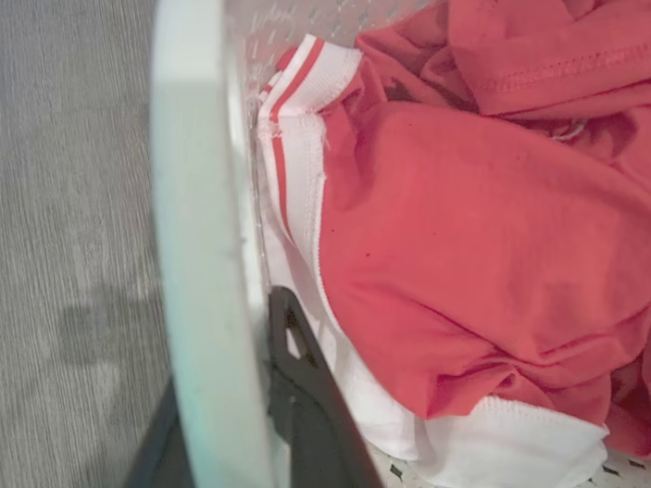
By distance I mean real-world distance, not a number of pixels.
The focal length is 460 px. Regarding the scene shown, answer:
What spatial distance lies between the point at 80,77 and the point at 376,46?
0.281 m

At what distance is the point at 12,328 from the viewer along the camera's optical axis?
323 mm

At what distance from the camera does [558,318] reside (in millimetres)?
174

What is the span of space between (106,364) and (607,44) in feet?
1.183

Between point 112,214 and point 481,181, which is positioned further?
point 112,214

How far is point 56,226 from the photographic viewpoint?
333 millimetres

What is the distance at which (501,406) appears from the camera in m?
0.180

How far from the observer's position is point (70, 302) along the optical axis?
33.4 centimetres

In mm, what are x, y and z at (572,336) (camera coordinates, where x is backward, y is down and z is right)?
(-176, 34, 89)

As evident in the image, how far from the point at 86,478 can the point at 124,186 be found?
0.235 meters

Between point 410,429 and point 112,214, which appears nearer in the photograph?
point 410,429

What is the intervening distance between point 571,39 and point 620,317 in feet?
0.324

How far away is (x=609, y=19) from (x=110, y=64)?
0.337 meters

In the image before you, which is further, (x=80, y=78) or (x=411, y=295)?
(x=80, y=78)

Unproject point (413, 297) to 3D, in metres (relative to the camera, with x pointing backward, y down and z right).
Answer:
(-0.162, 0.019, 0.030)

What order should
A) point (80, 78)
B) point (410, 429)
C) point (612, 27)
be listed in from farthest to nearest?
point (80, 78), point (410, 429), point (612, 27)

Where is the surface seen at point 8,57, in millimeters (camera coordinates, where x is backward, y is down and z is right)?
(-331, -151, -254)

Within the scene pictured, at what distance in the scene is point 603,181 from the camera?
0.167 m

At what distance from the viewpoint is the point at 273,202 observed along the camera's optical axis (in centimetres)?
14.8

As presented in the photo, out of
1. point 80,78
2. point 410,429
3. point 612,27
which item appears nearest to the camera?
point 612,27

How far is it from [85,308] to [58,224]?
0.231 feet

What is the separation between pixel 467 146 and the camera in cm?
16.4

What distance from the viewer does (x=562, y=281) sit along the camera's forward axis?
17.0 cm
